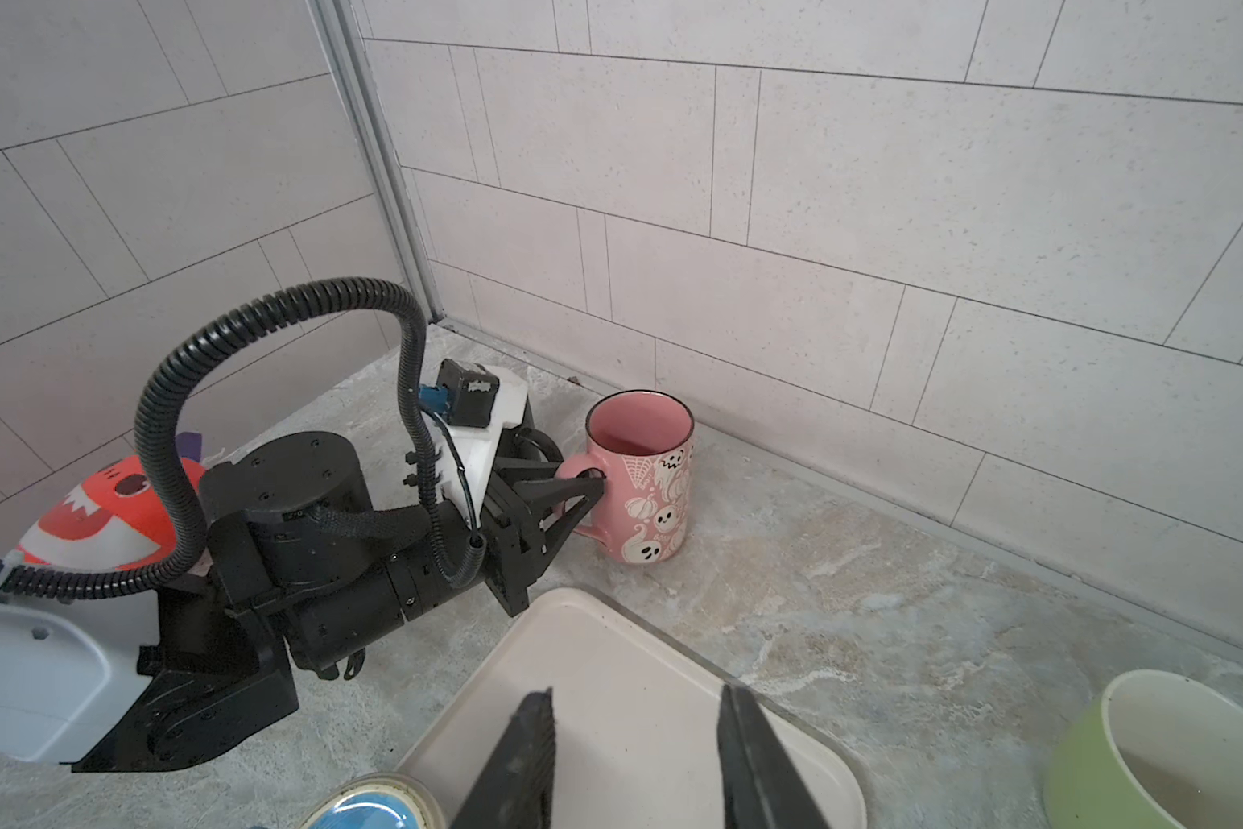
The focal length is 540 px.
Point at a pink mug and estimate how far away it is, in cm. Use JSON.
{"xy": [643, 494], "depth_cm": 41.8}
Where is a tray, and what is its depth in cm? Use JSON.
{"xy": [600, 643], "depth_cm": 43.9}
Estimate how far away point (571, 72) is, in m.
0.495
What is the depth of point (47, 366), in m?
0.528
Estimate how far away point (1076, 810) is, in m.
0.310
